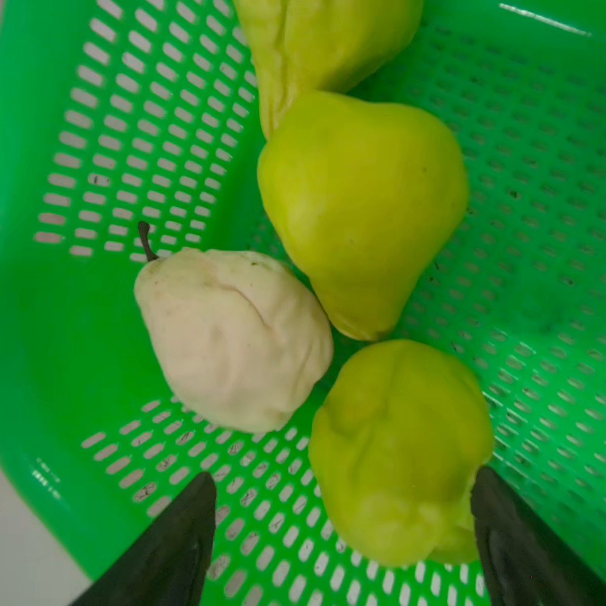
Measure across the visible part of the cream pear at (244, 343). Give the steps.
True span ≈ 7.6 cm
Endpoints: (211, 249), (275, 430)
Span in pixels = √((275 - 211)² + (430 - 249)²) = 192 px
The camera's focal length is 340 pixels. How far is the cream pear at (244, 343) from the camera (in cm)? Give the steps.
Distance from the camera = focal length × true span / span in pixels = 340 × 7.6 / 192 = 13.5 cm
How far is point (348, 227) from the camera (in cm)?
10.3
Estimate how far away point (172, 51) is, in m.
0.13
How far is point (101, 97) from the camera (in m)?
0.12
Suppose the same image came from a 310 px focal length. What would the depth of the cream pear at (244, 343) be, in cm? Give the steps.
Distance from the camera = focal length × true span / span in pixels = 310 × 7.6 / 192 = 12.3 cm
